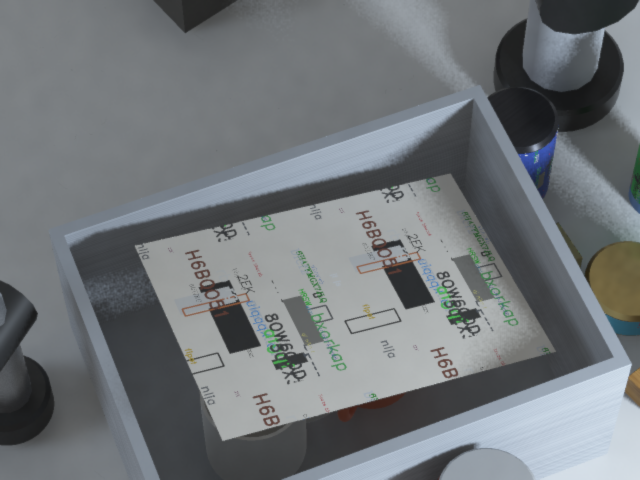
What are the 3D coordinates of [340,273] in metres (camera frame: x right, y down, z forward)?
(0.017, 0.028, 1.696)

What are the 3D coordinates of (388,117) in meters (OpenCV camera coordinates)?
(0.060, -0.107, 1.754)

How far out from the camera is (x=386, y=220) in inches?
68.58

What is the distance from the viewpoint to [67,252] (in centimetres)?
168.4

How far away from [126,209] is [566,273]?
0.38 metres

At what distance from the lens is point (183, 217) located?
5.716 ft

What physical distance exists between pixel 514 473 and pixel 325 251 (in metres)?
0.25

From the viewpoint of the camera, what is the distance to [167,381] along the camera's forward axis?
1808 millimetres

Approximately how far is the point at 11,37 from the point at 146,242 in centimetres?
36.9

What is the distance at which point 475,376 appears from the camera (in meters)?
1.81

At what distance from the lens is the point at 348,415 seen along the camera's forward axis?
1739 millimetres

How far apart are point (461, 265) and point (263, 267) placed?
171 millimetres

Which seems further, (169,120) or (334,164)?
(169,120)

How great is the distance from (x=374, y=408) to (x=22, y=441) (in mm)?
314

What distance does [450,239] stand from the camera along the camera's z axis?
1.74m

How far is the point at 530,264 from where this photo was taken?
176.7 centimetres

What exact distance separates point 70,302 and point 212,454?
180 millimetres

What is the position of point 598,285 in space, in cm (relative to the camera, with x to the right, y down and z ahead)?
(25.3, 4.1, 182.0)

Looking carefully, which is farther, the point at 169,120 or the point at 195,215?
the point at 169,120

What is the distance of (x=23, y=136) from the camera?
6.403ft

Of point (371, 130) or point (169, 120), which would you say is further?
point (169, 120)
